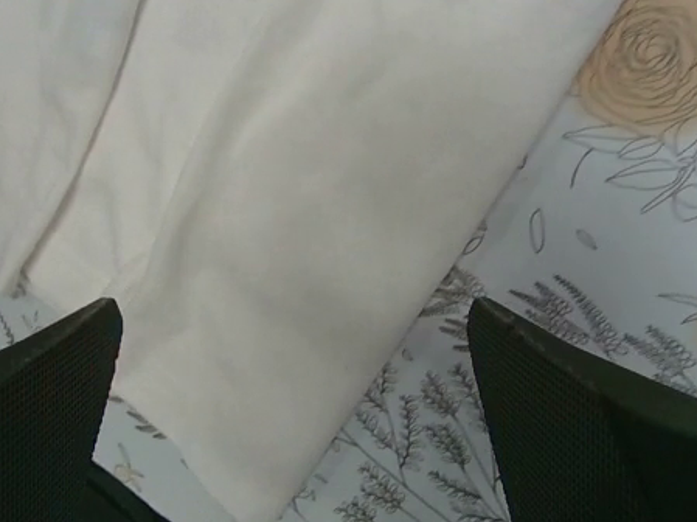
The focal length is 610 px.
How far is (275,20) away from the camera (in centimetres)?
20.4

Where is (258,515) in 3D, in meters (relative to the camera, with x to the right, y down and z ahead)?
(-0.035, 0.099, 0.240)

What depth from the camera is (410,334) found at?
20.6 centimetres

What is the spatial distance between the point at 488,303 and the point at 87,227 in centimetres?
18.0

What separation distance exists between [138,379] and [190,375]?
2.7cm

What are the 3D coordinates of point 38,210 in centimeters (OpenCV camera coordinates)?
(-13.8, -2.2, 26.0)

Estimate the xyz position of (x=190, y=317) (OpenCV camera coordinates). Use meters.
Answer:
(-0.063, 0.022, 0.238)

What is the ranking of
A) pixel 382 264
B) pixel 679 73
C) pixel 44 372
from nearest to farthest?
1. pixel 44 372
2. pixel 679 73
3. pixel 382 264

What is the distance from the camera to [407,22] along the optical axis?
7.44 inches

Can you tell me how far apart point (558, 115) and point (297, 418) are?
136 millimetres

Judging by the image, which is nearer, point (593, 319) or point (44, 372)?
point (44, 372)

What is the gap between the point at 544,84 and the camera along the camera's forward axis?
0.18 meters

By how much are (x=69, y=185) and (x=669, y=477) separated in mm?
244

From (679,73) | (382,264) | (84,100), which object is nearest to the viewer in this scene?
(679,73)

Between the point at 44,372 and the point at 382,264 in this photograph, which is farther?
the point at 382,264

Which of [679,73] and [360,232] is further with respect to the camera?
[360,232]

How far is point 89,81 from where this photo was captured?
238 mm

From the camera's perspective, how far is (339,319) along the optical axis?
214 millimetres

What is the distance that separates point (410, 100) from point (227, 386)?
0.417 feet

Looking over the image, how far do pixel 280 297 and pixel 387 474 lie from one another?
72mm

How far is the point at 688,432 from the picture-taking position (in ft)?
0.24

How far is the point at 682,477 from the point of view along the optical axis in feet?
0.23

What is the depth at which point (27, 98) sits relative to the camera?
0.827 ft
